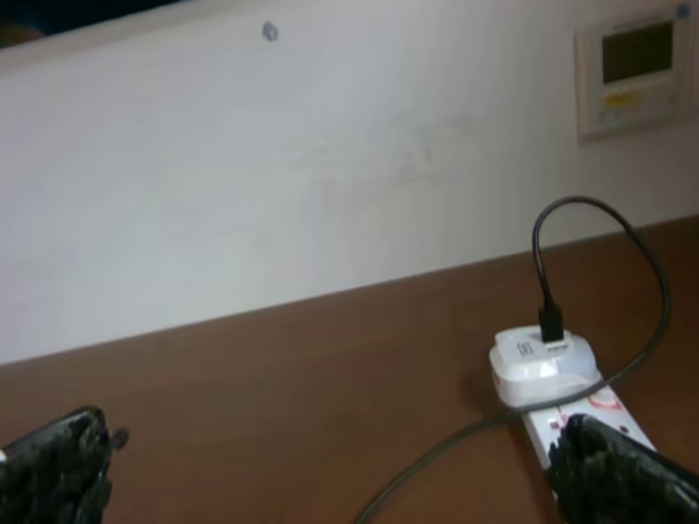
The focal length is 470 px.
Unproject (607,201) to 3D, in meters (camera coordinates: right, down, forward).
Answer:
(0.337, -0.079, 0.621)

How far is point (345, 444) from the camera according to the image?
1.255 feet

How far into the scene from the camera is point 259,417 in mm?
437

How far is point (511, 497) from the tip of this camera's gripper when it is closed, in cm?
26.6

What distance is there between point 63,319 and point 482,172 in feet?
1.976

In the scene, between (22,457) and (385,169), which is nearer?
(22,457)

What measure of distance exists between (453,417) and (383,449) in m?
0.063

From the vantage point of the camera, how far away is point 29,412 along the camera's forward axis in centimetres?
53.1

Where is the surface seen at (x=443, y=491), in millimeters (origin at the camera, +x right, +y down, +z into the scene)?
(64, 156, 323)

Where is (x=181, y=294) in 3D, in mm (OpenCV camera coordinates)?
(-230, 45, 642)

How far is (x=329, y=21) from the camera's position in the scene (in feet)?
1.740

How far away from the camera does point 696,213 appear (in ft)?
2.082

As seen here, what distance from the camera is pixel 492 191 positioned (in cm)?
61.0

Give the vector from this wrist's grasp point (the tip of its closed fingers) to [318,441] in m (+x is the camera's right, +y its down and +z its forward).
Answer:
(-0.024, 0.114, 0.296)

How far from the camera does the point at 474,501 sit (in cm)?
31.0

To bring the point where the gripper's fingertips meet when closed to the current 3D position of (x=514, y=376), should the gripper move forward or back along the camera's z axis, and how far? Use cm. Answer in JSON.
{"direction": "forward", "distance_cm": 24.3}

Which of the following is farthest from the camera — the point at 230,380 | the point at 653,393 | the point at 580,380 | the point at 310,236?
the point at 310,236

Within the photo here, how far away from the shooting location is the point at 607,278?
1.758 ft

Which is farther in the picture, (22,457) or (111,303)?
(111,303)

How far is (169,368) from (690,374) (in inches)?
20.30

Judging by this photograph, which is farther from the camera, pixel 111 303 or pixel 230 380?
pixel 111 303

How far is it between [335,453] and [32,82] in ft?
1.755

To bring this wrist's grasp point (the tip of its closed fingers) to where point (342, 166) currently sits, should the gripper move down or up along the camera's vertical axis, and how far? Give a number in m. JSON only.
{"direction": "up", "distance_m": 0.154}

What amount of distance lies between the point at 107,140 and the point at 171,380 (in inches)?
11.78

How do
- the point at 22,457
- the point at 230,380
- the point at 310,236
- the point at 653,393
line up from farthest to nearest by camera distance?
the point at 310,236
the point at 230,380
the point at 653,393
the point at 22,457

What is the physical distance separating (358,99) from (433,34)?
0.111 meters

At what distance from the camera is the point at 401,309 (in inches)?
22.48
